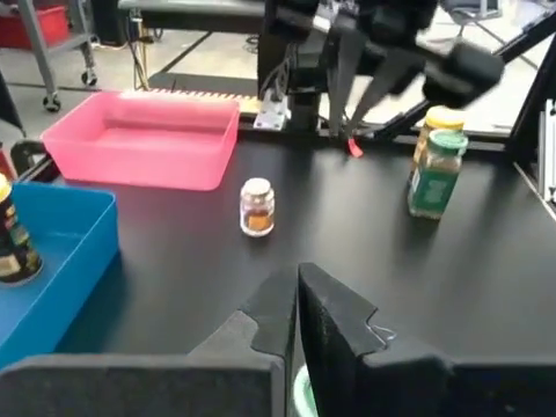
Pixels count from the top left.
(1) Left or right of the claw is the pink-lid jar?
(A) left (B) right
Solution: A
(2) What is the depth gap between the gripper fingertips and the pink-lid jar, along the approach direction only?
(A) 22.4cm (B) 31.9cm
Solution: B
